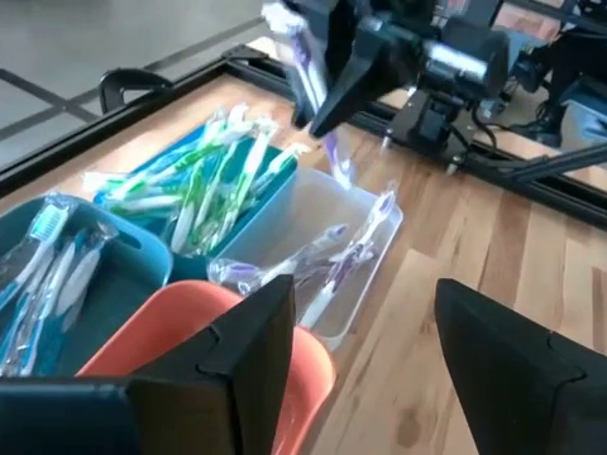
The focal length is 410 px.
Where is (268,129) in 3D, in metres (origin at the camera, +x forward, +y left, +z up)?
(0.481, 0.039, 0.114)

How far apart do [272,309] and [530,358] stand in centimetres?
4.8

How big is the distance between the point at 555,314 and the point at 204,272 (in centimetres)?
38.8

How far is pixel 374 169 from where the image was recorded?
59.1 centimetres

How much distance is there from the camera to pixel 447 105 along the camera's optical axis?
0.59 m

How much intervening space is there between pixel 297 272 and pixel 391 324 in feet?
0.37

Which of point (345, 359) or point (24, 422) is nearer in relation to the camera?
point (24, 422)

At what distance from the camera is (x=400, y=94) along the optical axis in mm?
761

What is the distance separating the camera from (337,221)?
18.59 inches

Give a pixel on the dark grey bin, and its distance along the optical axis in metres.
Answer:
[111,303], 0.377 metres

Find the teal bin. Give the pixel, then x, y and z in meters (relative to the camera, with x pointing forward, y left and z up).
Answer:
(206, 177), at (0.443, 0.102, 0.053)

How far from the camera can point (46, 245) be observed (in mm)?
340

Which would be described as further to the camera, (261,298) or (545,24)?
(545,24)

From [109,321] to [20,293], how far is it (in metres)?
0.07

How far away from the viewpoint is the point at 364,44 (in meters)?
0.25

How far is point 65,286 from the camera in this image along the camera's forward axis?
34.0cm

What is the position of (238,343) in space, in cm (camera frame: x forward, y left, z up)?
(7.0, 1.1, -2.0)

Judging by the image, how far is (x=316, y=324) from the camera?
0.39 meters
